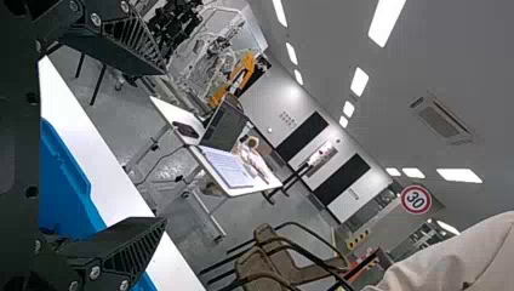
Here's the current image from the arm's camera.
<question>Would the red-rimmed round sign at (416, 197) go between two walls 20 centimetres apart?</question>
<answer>nope</answer>
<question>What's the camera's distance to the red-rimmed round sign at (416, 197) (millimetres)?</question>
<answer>4225</answer>
